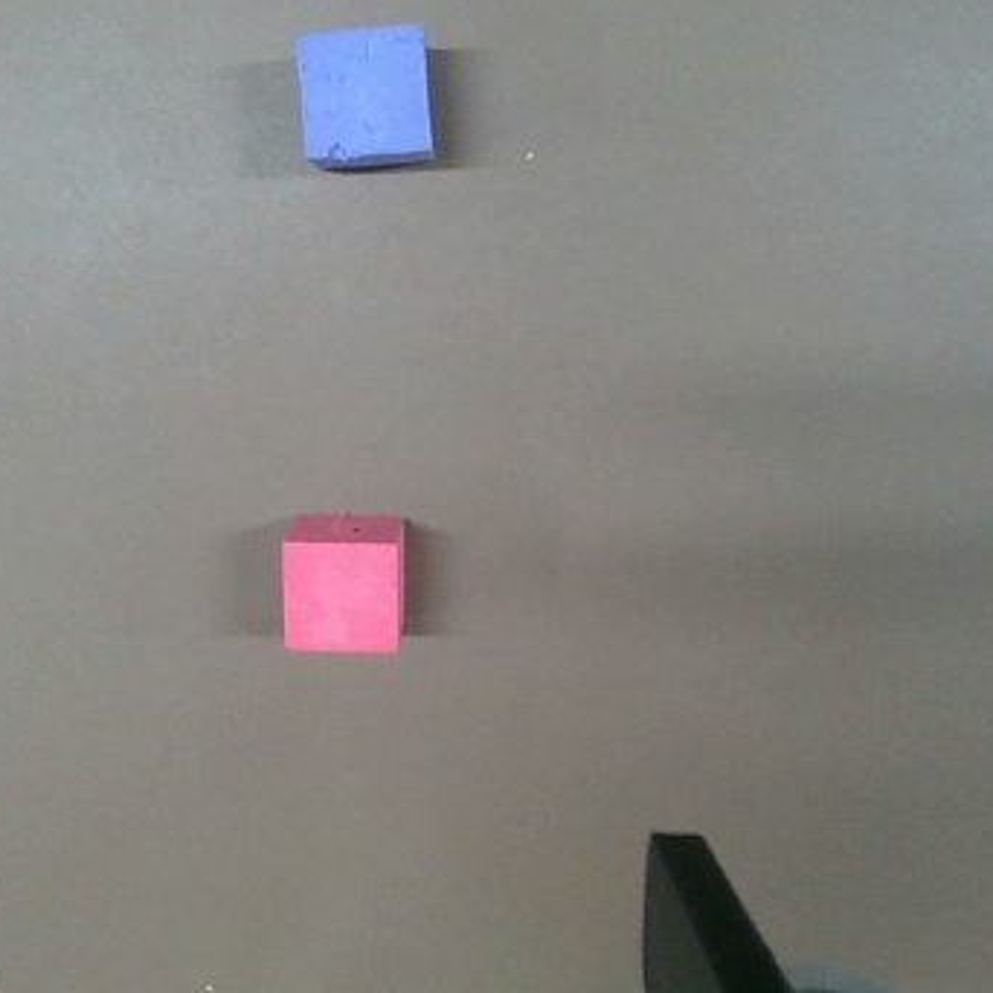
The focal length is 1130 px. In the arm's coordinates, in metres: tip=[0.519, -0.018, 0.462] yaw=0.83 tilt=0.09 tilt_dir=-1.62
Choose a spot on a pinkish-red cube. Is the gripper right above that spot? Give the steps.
Pinkish-red cube: at (341, 561)
Going straight down, the gripper lands at: (426, 461)
Gap right in the picture ~ -0.042 m
Gap up in the picture ~ -0.044 m
Picture right, in the arm's axes = (cos(yaw), sin(yaw)) = (cos(0.83), sin(0.83)) = (0.675, 0.738)
Picture up, in the arm's axes = (-sin(yaw), cos(yaw)) = (-0.738, 0.675)
Move = gap right * picture right + gap up * picture up = -0.042 * (0.675, 0.738) + (-0.044) * (-0.738, 0.675) = (0.004, -0.061) m
Target = tip + move = (0.519, -0.018) + (0.004, -0.061) = (0.523, -0.079) m
Distance to move = sqrt(0.004**2 + (-0.061)**2) = 0.061 m
Lined up (within 0.02 m)? 0.061 >= 0.02, so no
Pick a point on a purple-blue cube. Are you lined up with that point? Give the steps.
Purple-blue cube: at (361, 74)
Going straight down, the gripper lands at: (426, 461)
Gap right in the picture ~ -0.026 m
Gap up in the picture ~ 0.194 m
Picture right, in the arm's axes = (cos(yaw), sin(yaw)) = (cos(0.83), sin(0.83)) = (0.675, 0.738)
Picture up, in the arm's axes = (-sin(yaw), cos(yaw)) = (-0.738, 0.675)
Move = gap right * picture right + gap up * picture up = -0.026 * (0.675, 0.738) + 0.194 * (-0.738, 0.675) = (-0.161, 0.112) m
Target = tip + move = (0.519, -0.018) + (-0.161, 0.112) = (0.358, 0.094) m
Distance to move = sqrt((-0.161)**2 + 0.112**2) = 0.196 m
Lined up (within 0.02 m)? 0.196 >= 0.02, so no
